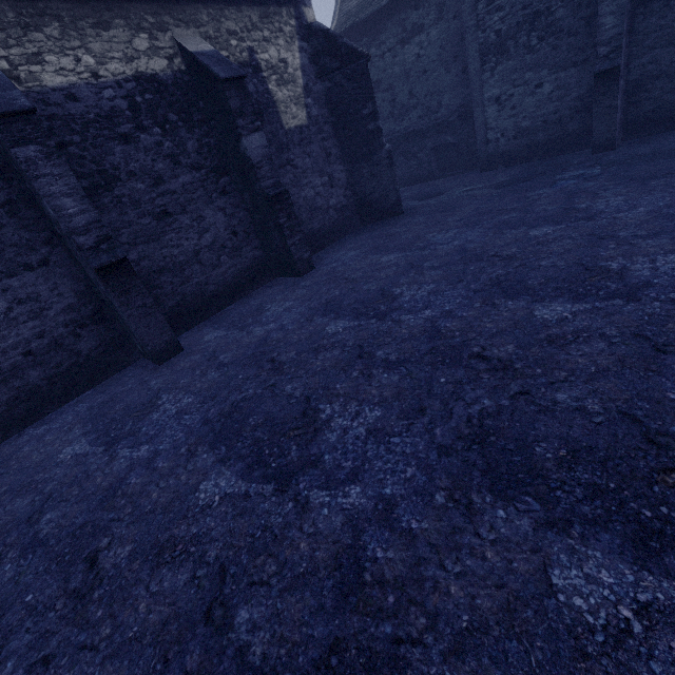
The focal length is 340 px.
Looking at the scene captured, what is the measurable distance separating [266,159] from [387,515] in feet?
28.0

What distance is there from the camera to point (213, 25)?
826 cm

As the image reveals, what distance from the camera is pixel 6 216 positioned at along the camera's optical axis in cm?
614

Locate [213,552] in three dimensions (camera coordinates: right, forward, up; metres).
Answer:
(-1.11, 3.02, -1.92)

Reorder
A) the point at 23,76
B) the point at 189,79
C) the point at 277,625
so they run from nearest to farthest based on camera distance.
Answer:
the point at 277,625 < the point at 23,76 < the point at 189,79

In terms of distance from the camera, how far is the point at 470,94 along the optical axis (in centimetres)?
1381

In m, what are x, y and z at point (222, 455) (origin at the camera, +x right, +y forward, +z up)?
(-1.41, 4.12, -1.43)

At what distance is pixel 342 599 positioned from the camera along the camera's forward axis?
238 centimetres

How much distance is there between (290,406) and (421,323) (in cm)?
239

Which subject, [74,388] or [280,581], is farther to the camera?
[74,388]

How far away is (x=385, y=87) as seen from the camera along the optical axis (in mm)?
15656

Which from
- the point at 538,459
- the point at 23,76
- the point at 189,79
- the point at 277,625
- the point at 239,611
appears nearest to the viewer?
the point at 277,625

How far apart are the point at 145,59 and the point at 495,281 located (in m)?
8.70

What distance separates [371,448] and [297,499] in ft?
2.85

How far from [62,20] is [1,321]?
18.9ft

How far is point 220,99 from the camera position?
25.7 ft

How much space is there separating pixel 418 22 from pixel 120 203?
45.9 ft

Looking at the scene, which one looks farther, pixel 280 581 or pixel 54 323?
pixel 54 323

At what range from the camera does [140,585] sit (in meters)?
2.97

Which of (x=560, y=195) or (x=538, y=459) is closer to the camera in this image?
(x=538, y=459)

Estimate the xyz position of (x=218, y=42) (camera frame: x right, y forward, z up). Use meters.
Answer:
(-2.95, 8.39, 7.33)

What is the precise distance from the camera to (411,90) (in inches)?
591

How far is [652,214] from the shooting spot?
5977mm
